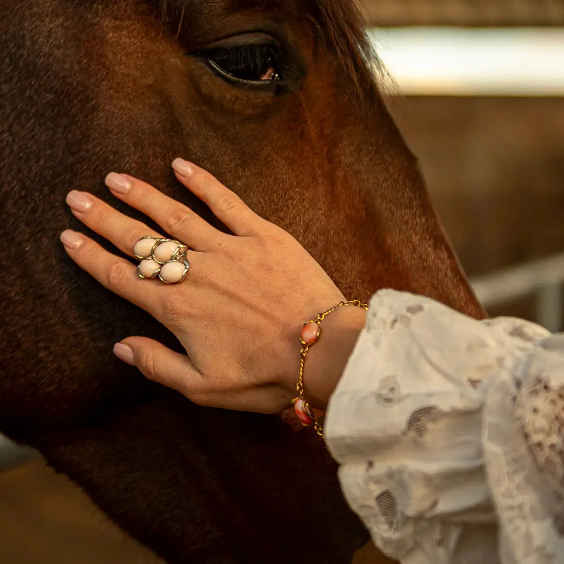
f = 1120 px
Along the camera's viewing axis, the gold chain bracelet is 0.58 m out.
Along the camera's viewing axis, the gold ring setting is 0.63 m out.
Width-wise, the gold ring setting comes in at 0.02 m.
In real life, the gold ring setting is about 0.03 m long.
